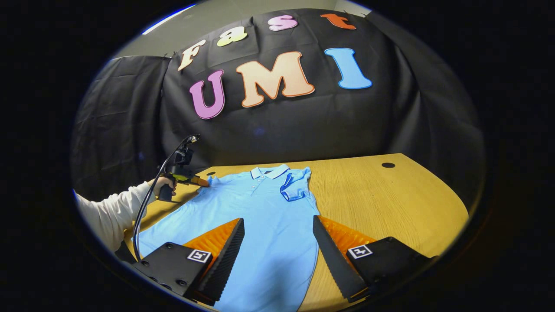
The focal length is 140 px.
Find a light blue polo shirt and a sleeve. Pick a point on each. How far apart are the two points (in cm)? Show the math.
Light blue polo shirt: pixel (257, 195), depth: about 39.0 cm
Sleeve: pixel (293, 190), depth: about 36.5 cm
Gap across the image: about 10.5 cm
Depth gap = 39.0 - 36.5 = 2.5 cm
Total distance = sqrt(gap across the image^2 + depth gap^2) = sqrt(10.5^2 + 2.5^2) = 10.8 cm
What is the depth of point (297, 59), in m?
0.49
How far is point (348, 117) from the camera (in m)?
0.53
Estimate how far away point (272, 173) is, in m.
0.53
